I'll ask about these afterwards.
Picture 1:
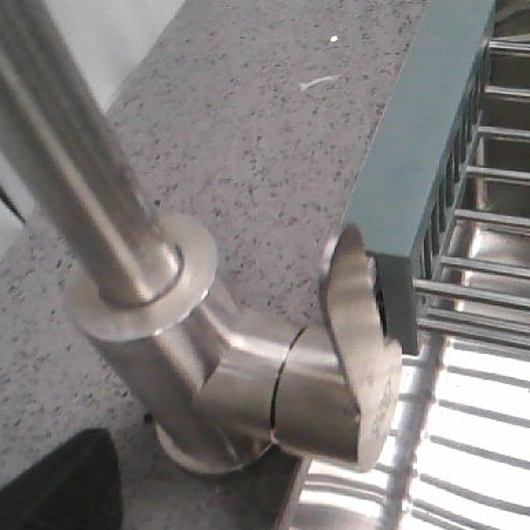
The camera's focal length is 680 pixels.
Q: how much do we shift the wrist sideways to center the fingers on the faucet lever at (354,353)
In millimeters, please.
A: 5 mm to the right.
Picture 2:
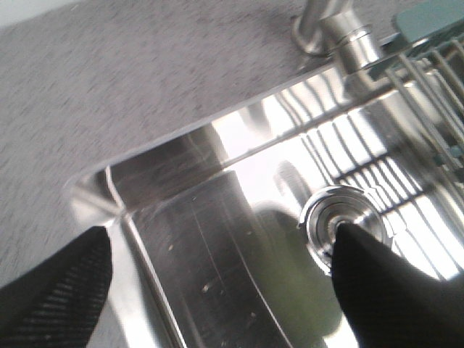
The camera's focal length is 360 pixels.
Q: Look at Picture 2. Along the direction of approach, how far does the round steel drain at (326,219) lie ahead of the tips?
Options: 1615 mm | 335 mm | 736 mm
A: 335 mm
